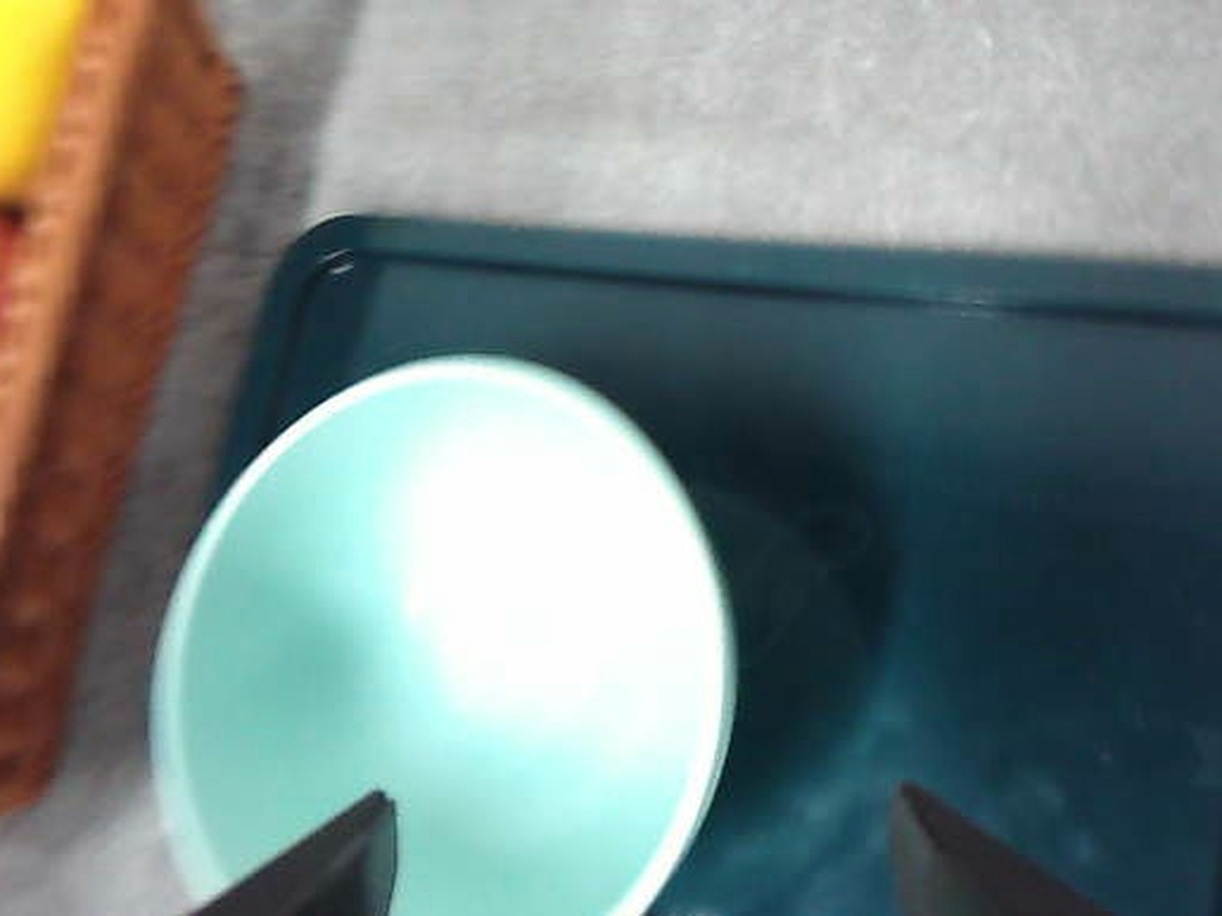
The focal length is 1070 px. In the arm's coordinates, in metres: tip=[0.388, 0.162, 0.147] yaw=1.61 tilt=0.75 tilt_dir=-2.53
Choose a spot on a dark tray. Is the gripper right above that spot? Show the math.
Dark tray: pixel (1038, 511)
Where the gripper would land: (873, 829)
Error right in the picture ≈ 0.036 m
Error up in the picture ≈ 0.062 m
Picture right, in the arm's axes = (cos(yaw), sin(yaw)) = (cos(1.61), sin(1.61)) = (-0.039, 0.999)
Picture up, in the arm's axes = (-sin(yaw), cos(yaw)) = (-0.999, -0.039)
Move = error right × picture right + error up × picture up = 0.036 × (-0.039, 0.999) + 0.062 × (-0.999, -0.039) = (-0.063, 0.034) m
Goal = tip + move = (0.388, 0.162) + (-0.063, 0.034) = (0.325, 0.196) m
Distance to move = √((-0.063)² + 0.034²) = 0.072 m
Lined up (within 0.02 m)? 0.072 ≥ 0.02, so no
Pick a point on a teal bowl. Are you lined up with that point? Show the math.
Teal bowl: pixel (447, 603)
Where the gripper would land: (873, 829)
Error right in the picture ≈ -0.096 m
Error up in the picture ≈ 0.051 m
Picture right, in the arm's axes = (cos(yaw), sin(yaw)) = (cos(1.61), sin(1.61)) = (-0.039, 0.999)
Picture up, in the arm's axes = (-sin(yaw), cos(yaw)) = (-0.999, -0.039)
Move = error right × picture right + error up × picture up = -0.096 × (-0.039, 0.999) + 0.051 × (-0.999, -0.039) = (-0.047, -0.098) m
Goal = tip + move = (0.388, 0.162) + (-0.047, -0.098) = (0.341, 0.064) m
Distance to move = √((-0.047)² + (-0.098)²) = 0.109 m
Lined up (within 0.02 m)? 0.109 ≥ 0.02, so no
